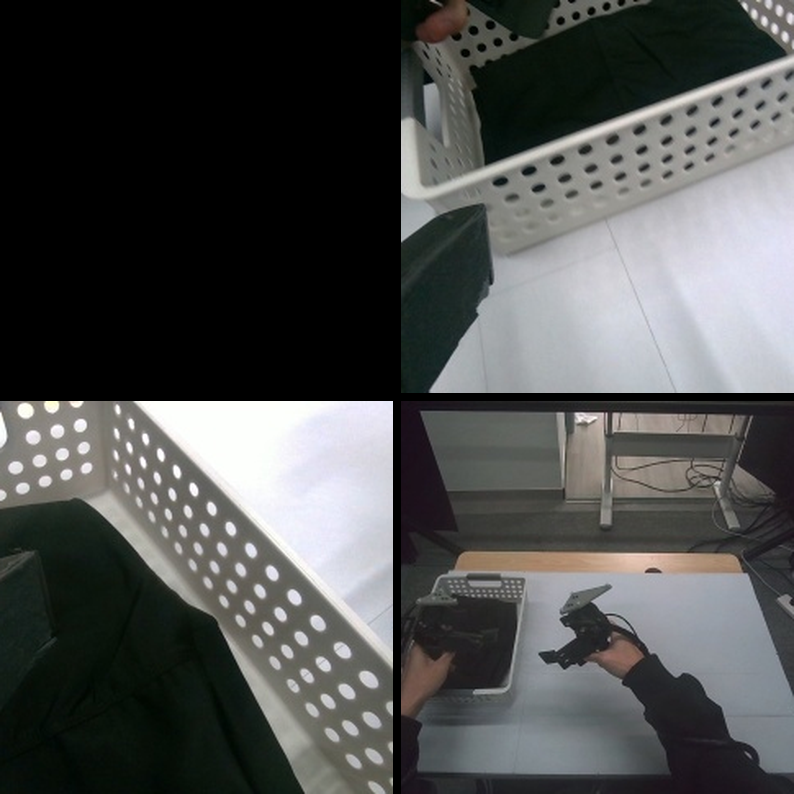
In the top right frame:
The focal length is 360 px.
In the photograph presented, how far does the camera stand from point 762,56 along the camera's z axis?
265 millimetres

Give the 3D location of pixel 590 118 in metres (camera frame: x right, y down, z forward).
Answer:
(-0.005, -0.059, 0.268)

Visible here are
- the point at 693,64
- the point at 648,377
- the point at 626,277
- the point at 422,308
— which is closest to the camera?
the point at 422,308

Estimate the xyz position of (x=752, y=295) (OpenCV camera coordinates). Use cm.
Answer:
(8.5, 5.4, 18.9)

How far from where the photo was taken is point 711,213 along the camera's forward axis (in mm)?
222

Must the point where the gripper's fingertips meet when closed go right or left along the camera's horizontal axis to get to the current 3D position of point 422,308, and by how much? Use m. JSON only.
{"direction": "left", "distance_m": 0.049}

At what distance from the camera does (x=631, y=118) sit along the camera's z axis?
0.548 ft

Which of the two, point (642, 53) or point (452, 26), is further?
point (642, 53)

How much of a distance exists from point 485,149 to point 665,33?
17.7 cm

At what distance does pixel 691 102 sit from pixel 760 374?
137mm

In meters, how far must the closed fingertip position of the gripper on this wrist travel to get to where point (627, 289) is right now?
0.105

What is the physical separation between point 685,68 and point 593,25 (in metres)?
0.099

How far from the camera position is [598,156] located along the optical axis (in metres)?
0.183

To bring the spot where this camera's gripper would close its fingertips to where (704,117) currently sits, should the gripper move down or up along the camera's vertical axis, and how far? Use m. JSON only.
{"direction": "up", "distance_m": 0.051}

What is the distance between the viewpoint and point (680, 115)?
17.9cm

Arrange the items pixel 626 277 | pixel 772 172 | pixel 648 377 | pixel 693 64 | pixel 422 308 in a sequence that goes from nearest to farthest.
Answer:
1. pixel 422 308
2. pixel 648 377
3. pixel 626 277
4. pixel 772 172
5. pixel 693 64

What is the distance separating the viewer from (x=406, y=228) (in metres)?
0.267

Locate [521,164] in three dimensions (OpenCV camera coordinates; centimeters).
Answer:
(-3.4, -1.5, 16.5)

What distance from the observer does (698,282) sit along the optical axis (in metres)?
0.199

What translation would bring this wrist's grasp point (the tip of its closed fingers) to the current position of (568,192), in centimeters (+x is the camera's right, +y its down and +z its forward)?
(-3.4, -1.1, 10.3)

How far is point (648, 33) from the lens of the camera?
302mm

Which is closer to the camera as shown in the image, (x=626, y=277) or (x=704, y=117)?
(x=704, y=117)

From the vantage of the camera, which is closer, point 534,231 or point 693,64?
point 534,231

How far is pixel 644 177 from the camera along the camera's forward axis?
0.691 ft

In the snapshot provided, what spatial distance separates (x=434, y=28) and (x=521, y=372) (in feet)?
0.672

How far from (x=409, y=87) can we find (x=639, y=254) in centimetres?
17.1

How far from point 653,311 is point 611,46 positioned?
0.738 feet
